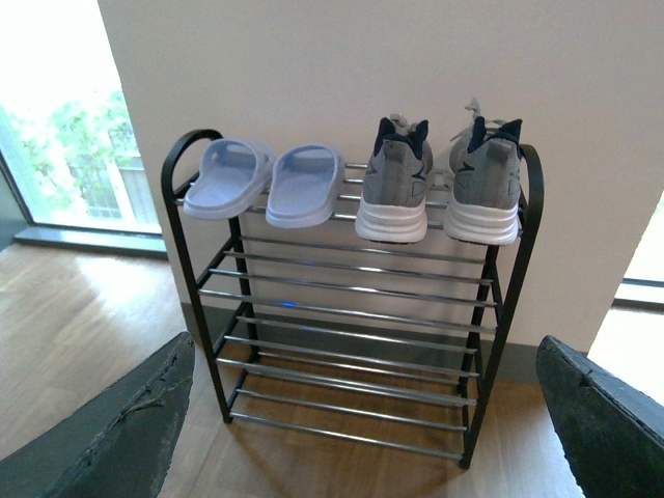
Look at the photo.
The left/right displacement of the whole rack at x=534, y=206 relative to the tool tip is 20.2 cm to the right.
Projected onto the approach axis, the distance from the fingertips to the whole rack at x=534, y=206 comes to 32.0 cm.
